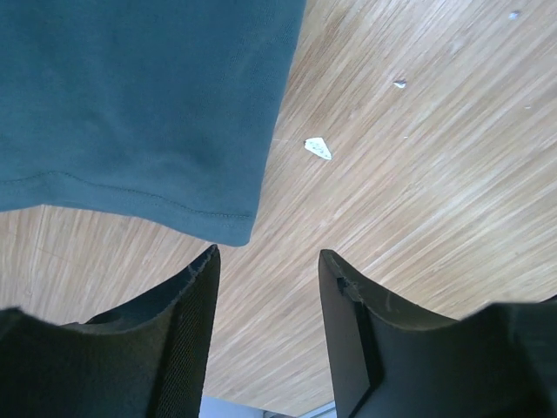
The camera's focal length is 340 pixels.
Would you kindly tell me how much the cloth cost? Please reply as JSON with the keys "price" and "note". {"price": null, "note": "The price of the cloth can't be told from the photo."}
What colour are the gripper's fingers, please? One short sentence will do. The gripper's fingers are black.
So how far away from us is the small white scrap near (319, 148) in this picture, in centimetres? Just the number. 17.0
The spot at pixel (128, 374): less than 10 centimetres from camera? Yes.
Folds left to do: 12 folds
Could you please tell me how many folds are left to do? 12 folds
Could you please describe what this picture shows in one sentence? A piece of blue fabric lies on a light wood-grain surface with a few small pale bits nearby, seen between two black gripper fingers.
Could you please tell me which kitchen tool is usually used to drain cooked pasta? A colander
